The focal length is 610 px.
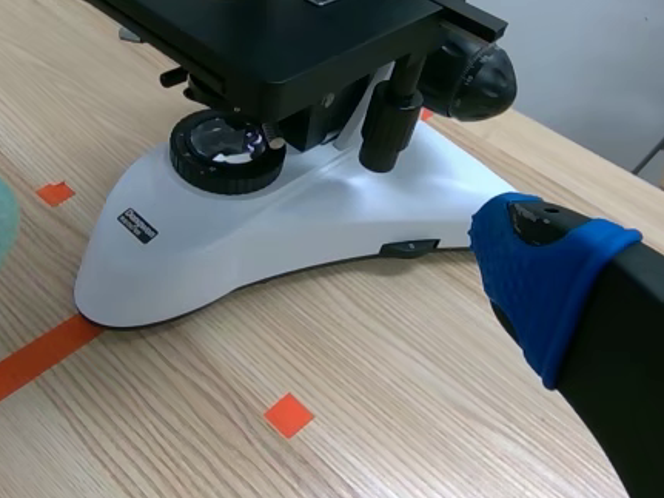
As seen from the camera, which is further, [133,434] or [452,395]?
[452,395]

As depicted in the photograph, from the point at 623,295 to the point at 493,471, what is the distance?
27.4cm

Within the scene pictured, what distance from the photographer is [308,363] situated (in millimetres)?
351

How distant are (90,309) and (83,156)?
0.152m

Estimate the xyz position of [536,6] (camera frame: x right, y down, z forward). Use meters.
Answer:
(0.435, -0.515, 1.271)

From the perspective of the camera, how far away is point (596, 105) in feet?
4.538

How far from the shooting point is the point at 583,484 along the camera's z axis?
1.112 feet

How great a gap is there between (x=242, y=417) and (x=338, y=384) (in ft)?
0.189

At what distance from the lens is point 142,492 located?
0.283 m

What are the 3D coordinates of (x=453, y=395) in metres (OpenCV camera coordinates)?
(0.069, 0.083, 0.358)

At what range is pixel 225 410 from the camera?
320 millimetres

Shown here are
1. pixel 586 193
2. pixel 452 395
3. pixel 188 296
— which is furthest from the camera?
pixel 586 193

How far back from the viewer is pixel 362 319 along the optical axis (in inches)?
14.97

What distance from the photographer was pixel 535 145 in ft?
1.853

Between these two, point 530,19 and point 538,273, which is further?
point 530,19

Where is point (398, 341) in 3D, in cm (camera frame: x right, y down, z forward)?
(3.9, 5.5, 37.5)

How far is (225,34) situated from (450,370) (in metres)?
0.241

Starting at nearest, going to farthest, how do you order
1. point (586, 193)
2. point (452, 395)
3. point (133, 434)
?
point (133, 434) → point (452, 395) → point (586, 193)

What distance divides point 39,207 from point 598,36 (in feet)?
4.080

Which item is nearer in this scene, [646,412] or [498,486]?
[646,412]

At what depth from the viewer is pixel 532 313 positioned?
10.4 cm

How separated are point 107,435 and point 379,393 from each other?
0.147 m

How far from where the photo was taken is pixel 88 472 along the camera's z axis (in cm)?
28.3
